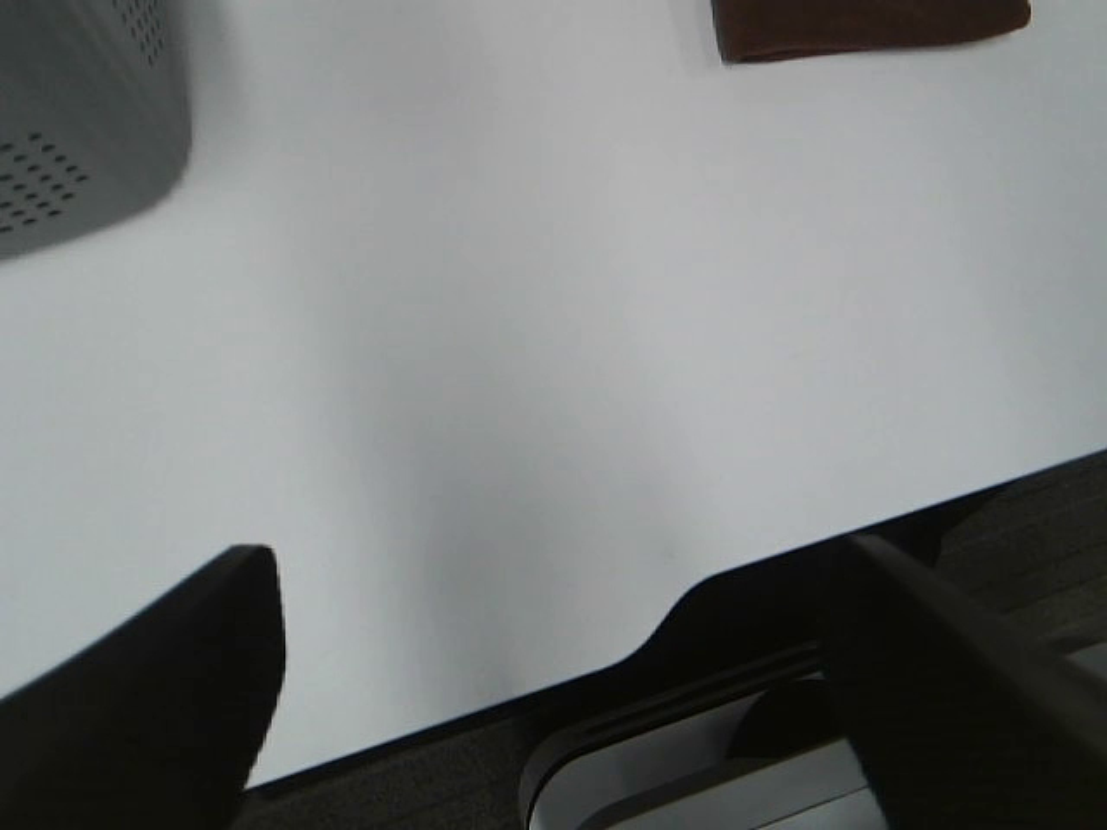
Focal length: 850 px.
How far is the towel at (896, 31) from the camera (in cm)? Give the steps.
Physical size ≈ 17.1 cm
Edge pixels: (716, 31), (1012, 31)
Size in pixels = 1012 - 716 = 296 px
Distance from the camera = focal length × physical size / size in pixels = 850 × 17.1 / 296 = 49.1 cm
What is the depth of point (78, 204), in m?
0.377
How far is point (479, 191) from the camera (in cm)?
44.1
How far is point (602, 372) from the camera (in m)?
0.430
